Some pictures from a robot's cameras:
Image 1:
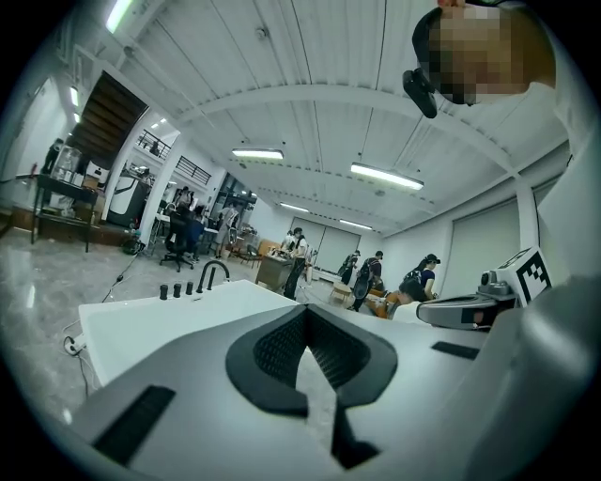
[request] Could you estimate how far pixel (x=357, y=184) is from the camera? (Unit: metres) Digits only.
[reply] 2.99
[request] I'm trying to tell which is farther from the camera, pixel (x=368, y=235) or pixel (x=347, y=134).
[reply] pixel (x=368, y=235)
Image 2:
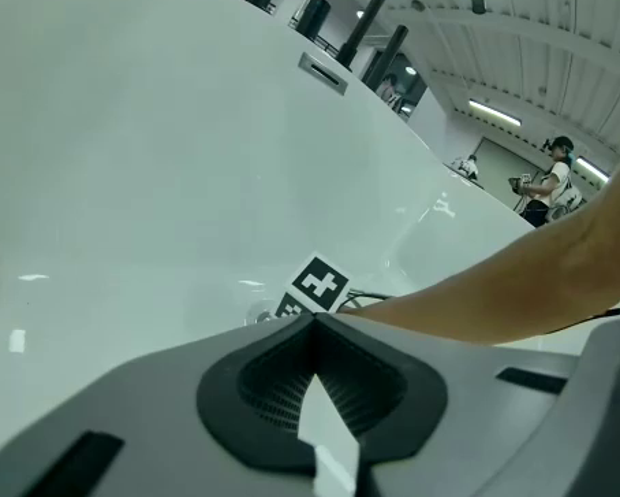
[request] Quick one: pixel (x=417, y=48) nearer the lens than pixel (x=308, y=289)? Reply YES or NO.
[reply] NO
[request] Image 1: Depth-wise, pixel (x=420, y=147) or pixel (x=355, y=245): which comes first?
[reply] pixel (x=420, y=147)
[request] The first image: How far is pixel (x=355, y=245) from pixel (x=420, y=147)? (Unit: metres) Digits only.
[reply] 3.65
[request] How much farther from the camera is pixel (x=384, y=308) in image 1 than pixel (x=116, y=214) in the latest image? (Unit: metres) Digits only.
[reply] 2.72
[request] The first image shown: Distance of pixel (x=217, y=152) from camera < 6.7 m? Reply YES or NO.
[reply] YES
